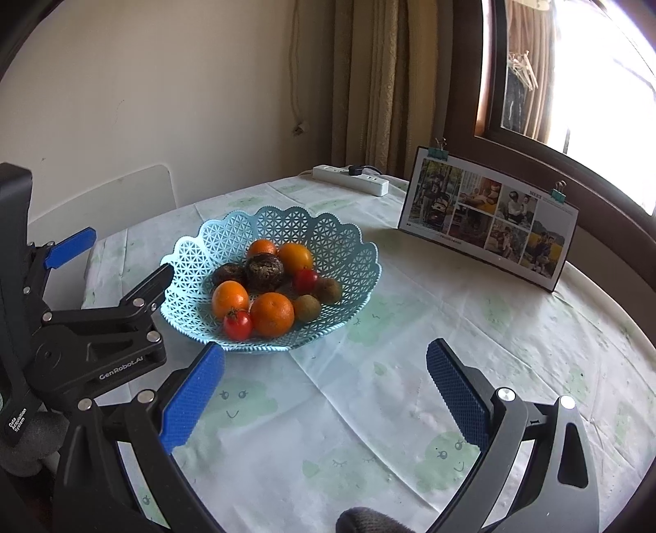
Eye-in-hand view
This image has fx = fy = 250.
Question: Looking at this photo, what's the depth of point (297, 461)?
Answer: approximately 137 mm

Question: Distance of point (373, 440) from the lens?
Answer: approximately 151 mm

Question: What's the distance to point (354, 130) from the camera position?
Answer: approximately 793 mm

